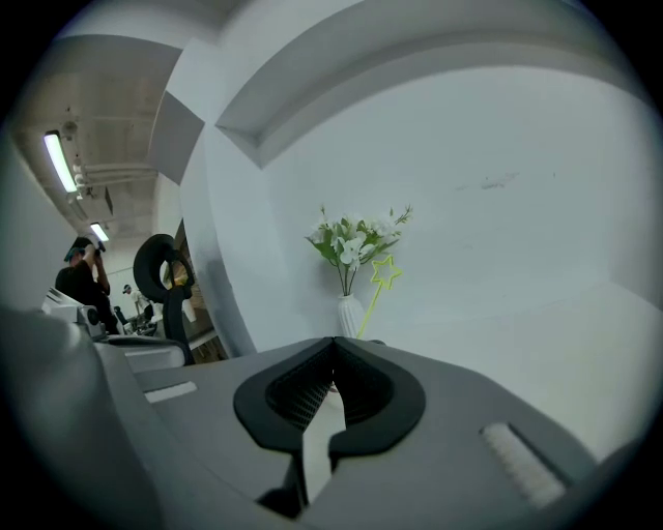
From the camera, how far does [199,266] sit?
0.48m

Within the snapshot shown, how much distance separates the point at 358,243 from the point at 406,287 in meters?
0.18

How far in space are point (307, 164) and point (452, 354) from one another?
23.76 inches

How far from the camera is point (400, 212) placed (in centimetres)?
30.9

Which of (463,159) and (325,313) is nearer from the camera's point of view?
(463,159)

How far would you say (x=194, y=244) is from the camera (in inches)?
18.62

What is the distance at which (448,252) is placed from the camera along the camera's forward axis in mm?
278

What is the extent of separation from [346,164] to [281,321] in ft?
1.56

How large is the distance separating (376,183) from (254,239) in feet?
1.19

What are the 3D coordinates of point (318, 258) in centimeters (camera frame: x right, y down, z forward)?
(-4.1, -1.1, 43.8)

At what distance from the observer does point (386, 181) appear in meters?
0.31

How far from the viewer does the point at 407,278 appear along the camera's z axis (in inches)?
13.06

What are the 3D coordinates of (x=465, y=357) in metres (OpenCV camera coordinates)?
(0.302, 0.218, 0.259)

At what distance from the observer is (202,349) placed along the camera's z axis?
5.076ft

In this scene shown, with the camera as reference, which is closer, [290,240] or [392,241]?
[392,241]

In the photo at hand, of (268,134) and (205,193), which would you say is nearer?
(205,193)

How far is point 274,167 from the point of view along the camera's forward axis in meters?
0.45

